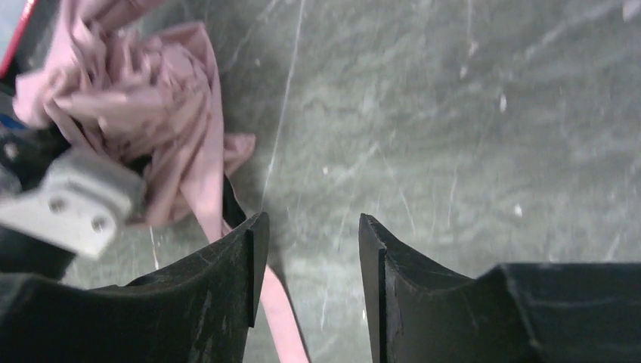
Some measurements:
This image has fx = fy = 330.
With respect to the gripper tips, the lateral displacement of the pink strap at (281, 321) is 3.4 cm to the left.
From the fingertips, the distance to the umbrella at (151, 98) comes to 14.0 cm.
The camera sees the pink strap at (281, 321) at a depth of 28.7 cm.
